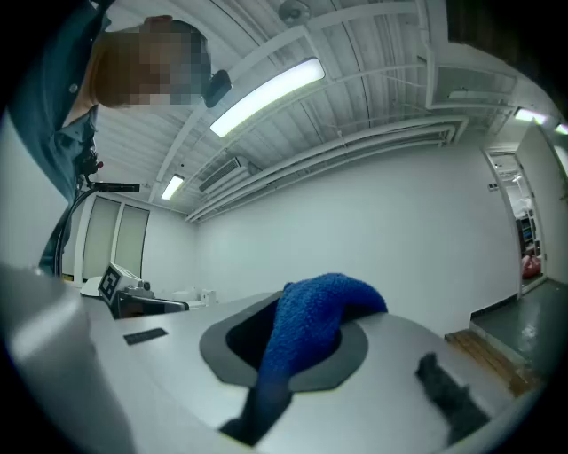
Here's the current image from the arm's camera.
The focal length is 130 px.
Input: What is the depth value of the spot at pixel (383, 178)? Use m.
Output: 1.41m.
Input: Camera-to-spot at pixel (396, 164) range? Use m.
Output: 1.34m.
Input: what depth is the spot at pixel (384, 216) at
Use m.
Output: 1.35m.
